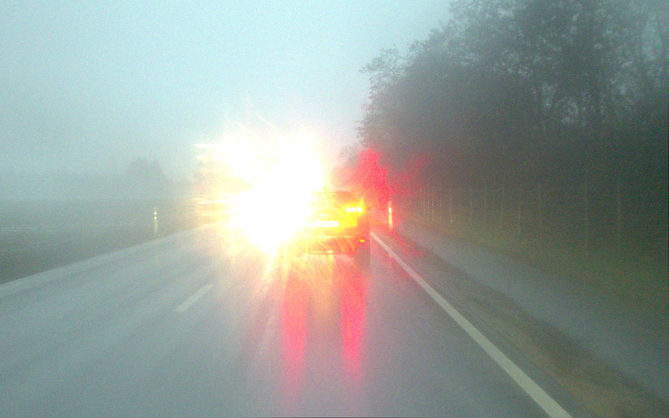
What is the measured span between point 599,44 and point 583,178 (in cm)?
434

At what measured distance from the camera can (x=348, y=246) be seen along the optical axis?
21.8m

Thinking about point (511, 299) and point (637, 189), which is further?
point (637, 189)

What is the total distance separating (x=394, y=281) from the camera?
2175 centimetres

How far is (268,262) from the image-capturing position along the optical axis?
21.8 metres

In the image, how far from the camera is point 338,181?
21.7 metres

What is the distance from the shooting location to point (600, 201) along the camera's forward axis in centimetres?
3449

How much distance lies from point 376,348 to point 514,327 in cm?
798

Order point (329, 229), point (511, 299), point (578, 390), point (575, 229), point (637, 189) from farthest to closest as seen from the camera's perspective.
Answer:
point (575, 229) → point (637, 189) → point (329, 229) → point (511, 299) → point (578, 390)

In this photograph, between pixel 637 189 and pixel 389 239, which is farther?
pixel 637 189

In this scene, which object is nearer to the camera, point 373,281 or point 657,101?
point 373,281

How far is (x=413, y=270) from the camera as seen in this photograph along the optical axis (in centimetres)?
2189

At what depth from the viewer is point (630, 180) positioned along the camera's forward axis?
30.6m

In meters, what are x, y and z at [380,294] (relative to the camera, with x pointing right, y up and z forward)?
(0.88, -1.62, 21.72)

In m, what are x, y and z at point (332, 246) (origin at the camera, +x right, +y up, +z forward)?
(0.01, -0.75, 21.67)

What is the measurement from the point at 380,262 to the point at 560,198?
18.8m

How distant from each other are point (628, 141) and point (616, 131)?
18.4ft

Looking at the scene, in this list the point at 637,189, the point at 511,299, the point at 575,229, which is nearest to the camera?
the point at 511,299

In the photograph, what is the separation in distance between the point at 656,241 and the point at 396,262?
918cm

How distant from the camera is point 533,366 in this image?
32.5ft

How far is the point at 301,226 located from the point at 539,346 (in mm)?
9444

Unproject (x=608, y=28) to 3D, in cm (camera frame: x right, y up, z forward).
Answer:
(889, 564, 3849)

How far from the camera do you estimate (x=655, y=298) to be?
1853 centimetres
